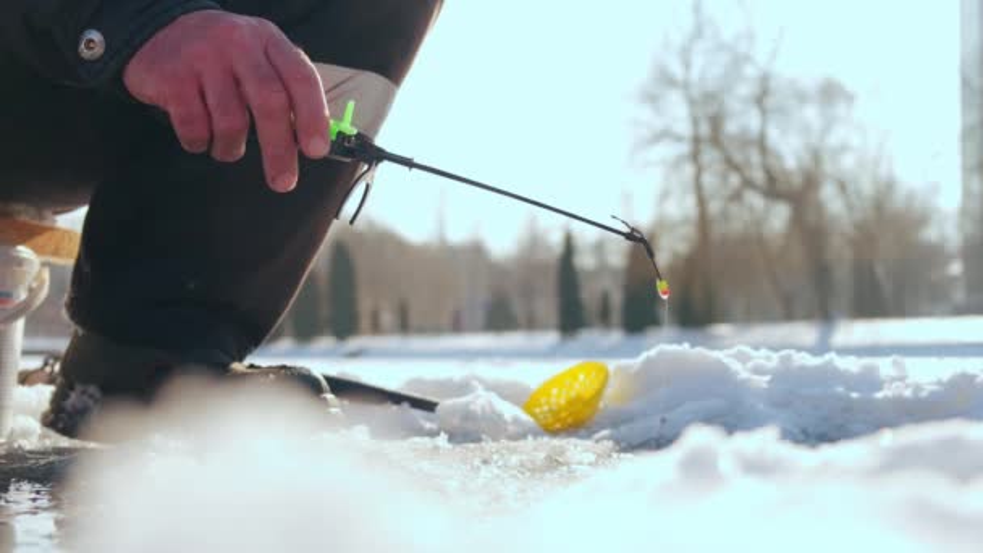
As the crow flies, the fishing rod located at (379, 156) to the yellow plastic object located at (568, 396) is 16.3 inches.
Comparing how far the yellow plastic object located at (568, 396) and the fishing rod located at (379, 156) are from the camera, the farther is the yellow plastic object.
